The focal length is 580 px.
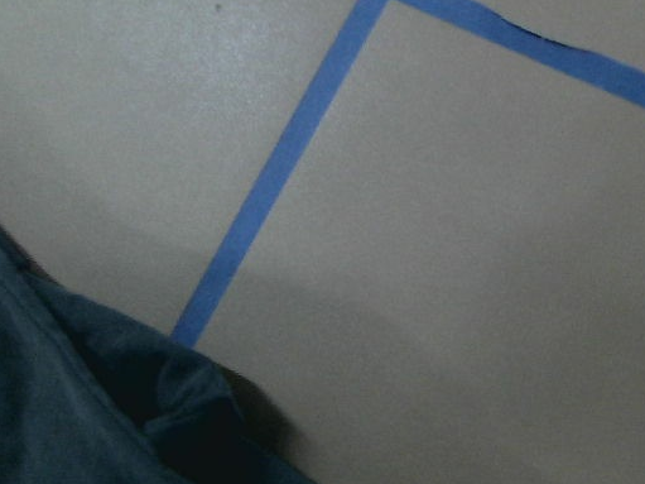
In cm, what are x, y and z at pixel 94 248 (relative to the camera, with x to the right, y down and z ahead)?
(-8.4, 0.2, 21.8)

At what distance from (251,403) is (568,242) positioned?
0.370 feet

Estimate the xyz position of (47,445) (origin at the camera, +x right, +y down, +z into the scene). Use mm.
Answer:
(-87, 65, 187)

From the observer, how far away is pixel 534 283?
174mm

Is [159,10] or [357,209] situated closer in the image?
[357,209]

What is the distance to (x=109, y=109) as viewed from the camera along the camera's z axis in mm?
224

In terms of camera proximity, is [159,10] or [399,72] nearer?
[399,72]

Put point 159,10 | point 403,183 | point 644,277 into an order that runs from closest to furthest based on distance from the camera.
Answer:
point 644,277, point 403,183, point 159,10

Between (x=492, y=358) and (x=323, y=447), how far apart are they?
6.0 centimetres

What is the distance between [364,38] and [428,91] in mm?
30

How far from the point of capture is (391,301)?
0.185 meters

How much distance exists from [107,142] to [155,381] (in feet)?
0.311

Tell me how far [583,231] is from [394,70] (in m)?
0.080

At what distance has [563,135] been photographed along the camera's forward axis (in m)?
0.177

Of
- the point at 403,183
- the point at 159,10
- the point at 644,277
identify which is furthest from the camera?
the point at 159,10

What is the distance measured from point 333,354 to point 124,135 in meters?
0.113

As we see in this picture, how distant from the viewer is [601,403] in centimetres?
16.5

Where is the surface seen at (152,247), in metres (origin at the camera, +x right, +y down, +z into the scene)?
(-0.061, 0.002, 0.211)

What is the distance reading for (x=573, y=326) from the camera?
6.67 inches

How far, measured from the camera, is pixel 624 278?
0.549ft

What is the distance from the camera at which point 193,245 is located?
207mm

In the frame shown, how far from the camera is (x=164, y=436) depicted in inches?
6.56

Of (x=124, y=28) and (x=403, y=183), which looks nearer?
(x=403, y=183)
